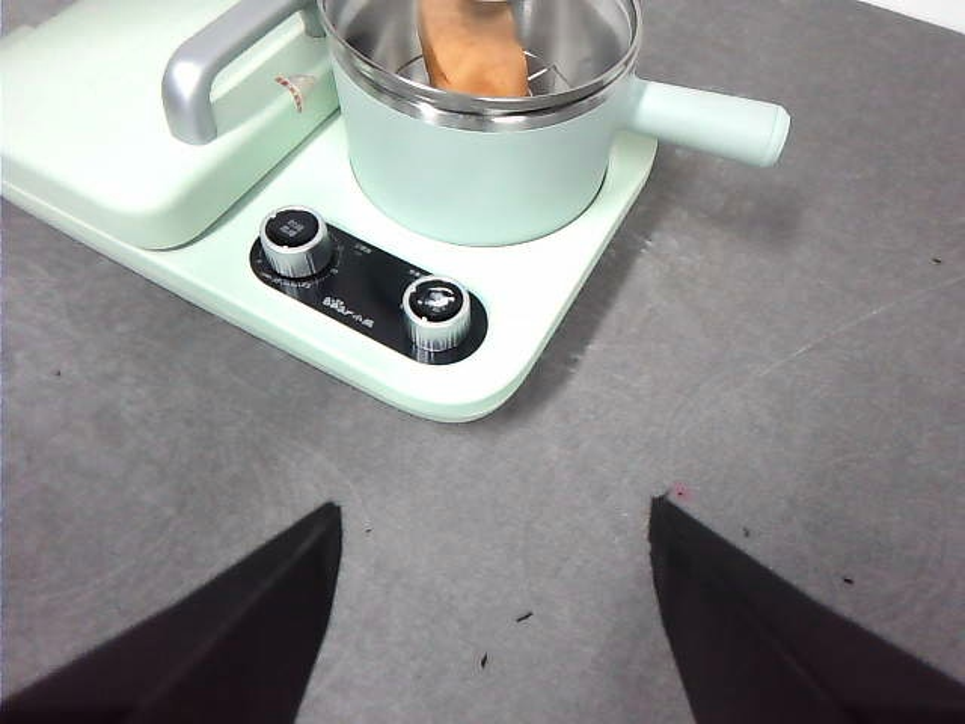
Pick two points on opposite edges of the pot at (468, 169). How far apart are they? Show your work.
Real size ≈ 22.4 cm
Edges: (346, 122), (789, 122)
Size in pixels = 789 - 346 = 443 px
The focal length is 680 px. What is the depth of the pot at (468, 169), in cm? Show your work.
Depth = focal length × real size / size in pixels = 680 × 22.4 / 443 = 34.4 cm
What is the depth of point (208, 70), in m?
0.334
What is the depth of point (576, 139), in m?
0.327
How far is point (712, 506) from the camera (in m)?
0.360
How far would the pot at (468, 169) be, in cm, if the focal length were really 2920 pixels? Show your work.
Depth = focal length × real size / size in pixels = 2920 × 22.4 / 443 = 147.6 cm
